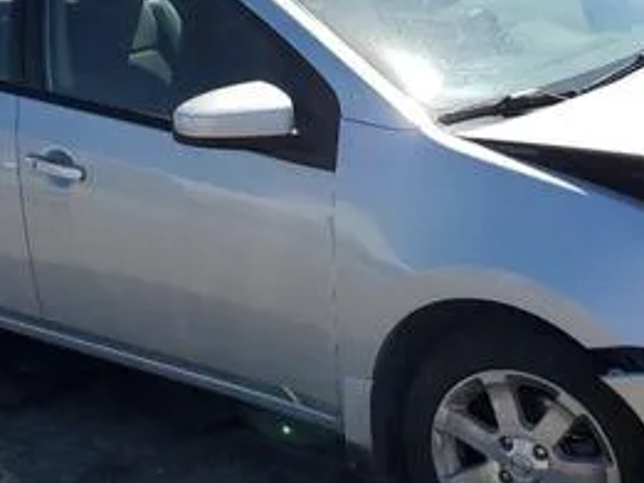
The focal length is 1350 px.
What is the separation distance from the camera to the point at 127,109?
390cm

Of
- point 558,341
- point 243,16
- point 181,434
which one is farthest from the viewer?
point 181,434

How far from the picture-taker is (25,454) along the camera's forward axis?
168 inches

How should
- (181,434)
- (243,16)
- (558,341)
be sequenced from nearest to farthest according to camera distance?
(558,341), (243,16), (181,434)

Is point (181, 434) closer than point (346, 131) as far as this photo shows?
No

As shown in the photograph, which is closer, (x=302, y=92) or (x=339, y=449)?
(x=302, y=92)

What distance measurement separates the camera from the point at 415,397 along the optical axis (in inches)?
130

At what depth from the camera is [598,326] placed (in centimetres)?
291

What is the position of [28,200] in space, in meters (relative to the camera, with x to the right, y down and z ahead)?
(-0.89, -0.12, 4.14)

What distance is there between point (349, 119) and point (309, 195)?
0.22 meters

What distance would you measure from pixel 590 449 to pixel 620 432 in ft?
0.53

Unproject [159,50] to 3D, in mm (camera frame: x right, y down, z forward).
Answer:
(-465, -547, 3897)

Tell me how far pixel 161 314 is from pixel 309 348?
560mm

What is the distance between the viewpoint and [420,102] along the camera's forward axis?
11.1 ft

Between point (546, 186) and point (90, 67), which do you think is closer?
point (546, 186)

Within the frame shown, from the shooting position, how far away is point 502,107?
3.41m

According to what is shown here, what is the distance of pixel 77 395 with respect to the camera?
4.69 metres

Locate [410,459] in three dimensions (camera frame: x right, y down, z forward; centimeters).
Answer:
(22, 55, 339)

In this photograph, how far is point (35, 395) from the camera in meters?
4.72

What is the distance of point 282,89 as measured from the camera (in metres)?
3.48

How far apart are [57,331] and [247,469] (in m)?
0.77

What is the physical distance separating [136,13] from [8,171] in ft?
2.13

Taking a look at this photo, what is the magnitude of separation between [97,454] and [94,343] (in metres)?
0.35
